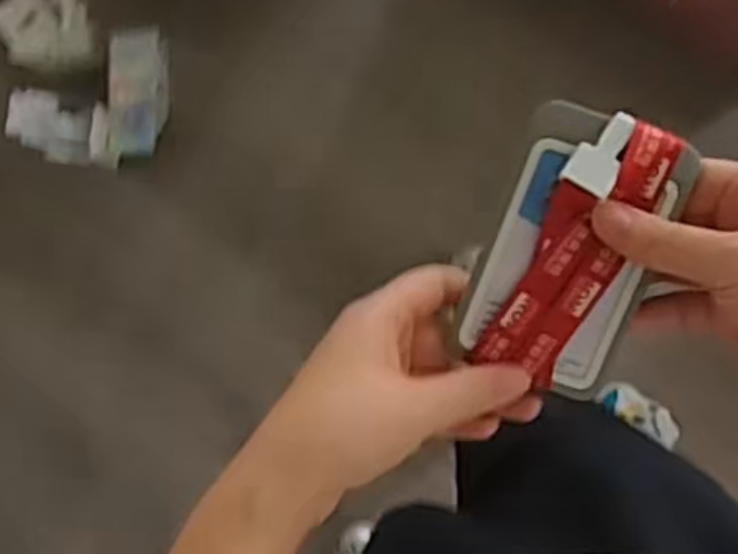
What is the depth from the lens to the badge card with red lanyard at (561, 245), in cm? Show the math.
Opposite edges: (642, 120), (536, 385)
Real size across the line of sight ≈ 11.7 cm
Apparent size = sqrt((642 - 536)^2 + (385 - 120)^2) = 285 px
Focal length ≈ 950 px
Depth = focal length * real size / apparent size = 950 * 11.7 / 285 = 39.0 cm
